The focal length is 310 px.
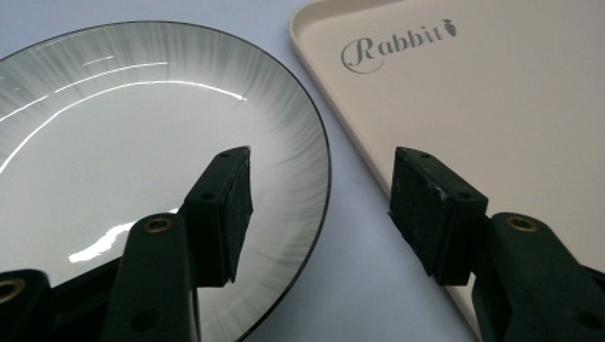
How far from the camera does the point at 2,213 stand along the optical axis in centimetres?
14.2

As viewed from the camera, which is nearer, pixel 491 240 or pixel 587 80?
pixel 491 240

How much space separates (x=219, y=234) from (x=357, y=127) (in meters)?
0.126

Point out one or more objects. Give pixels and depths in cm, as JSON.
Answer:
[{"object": "beige tray", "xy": [515, 107], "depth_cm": 19.6}]

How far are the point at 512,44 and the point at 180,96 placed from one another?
0.236 metres

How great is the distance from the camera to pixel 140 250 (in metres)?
0.060

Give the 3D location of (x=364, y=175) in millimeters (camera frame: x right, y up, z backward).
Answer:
(33, -3, -167)

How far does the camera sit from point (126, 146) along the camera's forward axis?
16.4 cm

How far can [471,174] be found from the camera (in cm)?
16.9

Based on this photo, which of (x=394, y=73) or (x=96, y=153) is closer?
(x=96, y=153)

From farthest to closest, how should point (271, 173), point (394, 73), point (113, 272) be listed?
point (394, 73) → point (271, 173) → point (113, 272)

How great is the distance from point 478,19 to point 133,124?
256 mm

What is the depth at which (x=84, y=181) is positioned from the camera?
0.501 feet

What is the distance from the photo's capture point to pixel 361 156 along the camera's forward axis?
0.552ft

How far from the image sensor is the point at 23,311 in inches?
2.02

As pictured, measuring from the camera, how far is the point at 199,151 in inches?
6.50

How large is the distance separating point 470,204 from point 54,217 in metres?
0.171

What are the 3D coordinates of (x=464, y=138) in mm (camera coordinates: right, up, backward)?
(95, 19, -181)
